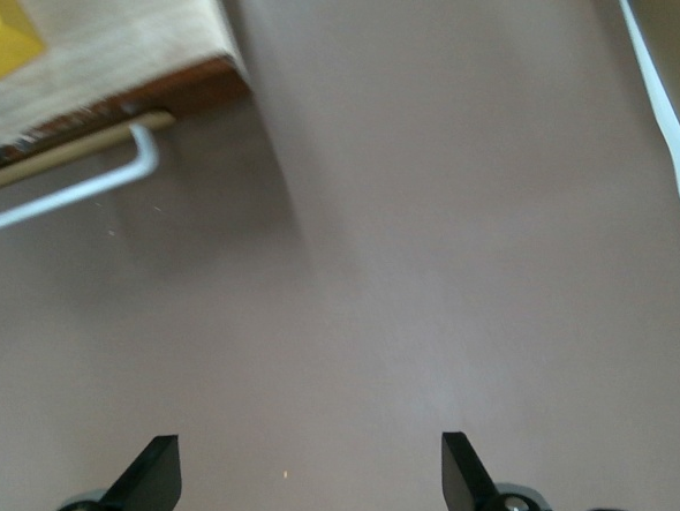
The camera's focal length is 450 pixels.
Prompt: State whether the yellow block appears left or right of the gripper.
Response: left

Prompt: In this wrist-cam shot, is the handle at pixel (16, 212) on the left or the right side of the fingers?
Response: left

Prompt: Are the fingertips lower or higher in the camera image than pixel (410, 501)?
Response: higher

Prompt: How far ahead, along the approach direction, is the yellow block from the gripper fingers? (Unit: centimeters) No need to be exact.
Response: around 14 cm

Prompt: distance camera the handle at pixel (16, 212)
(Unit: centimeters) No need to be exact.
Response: around 44 cm

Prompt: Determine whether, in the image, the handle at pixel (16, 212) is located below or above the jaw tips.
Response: above

